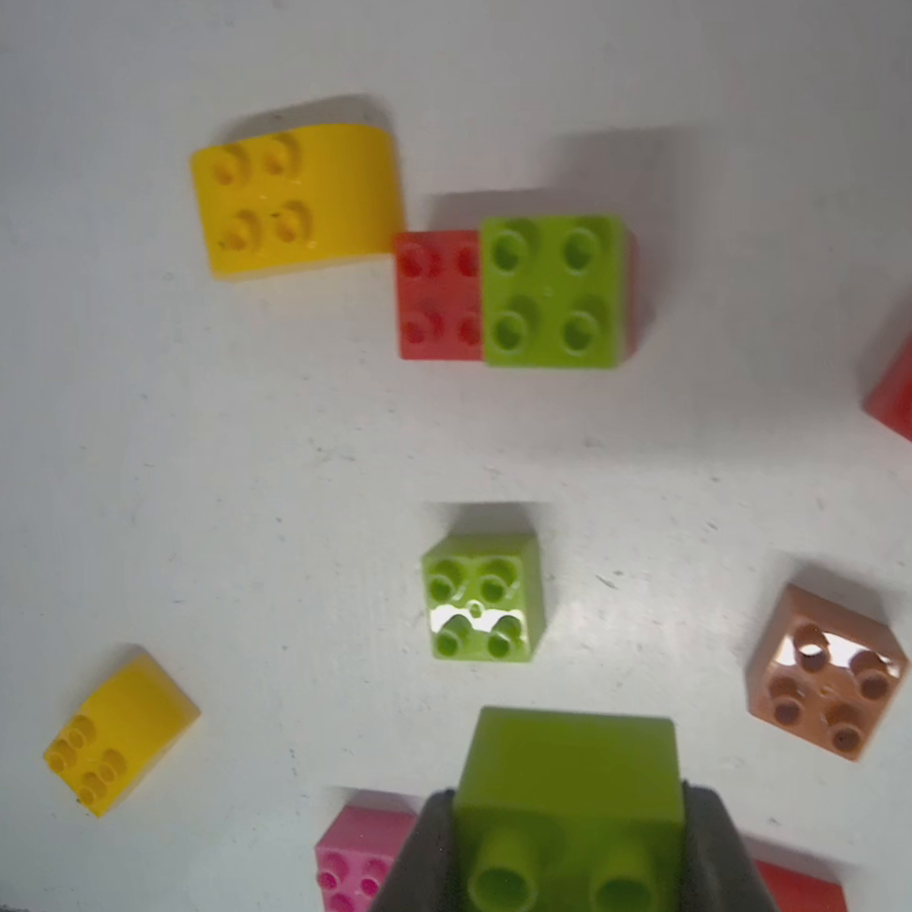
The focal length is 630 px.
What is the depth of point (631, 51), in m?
0.161
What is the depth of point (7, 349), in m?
0.224
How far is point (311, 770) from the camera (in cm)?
23.4
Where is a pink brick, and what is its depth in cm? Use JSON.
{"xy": [356, 862], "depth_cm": 21.5}
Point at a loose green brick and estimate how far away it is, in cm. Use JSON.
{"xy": [482, 595], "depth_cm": 17.9}
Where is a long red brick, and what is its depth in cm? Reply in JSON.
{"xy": [431, 295], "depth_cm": 16.7}
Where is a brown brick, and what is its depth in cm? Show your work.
Position in the image: (829, 670)
Edges: (796, 735), (855, 612)
Apparent size = √((855 − 796)² + (735 − 612)²) = 136 px
Real size ≈ 3.5 cm
Distance from the camera = focal length × real size ÷ apparent size = 630 × 3.5 ÷ 136 = 16.2 cm
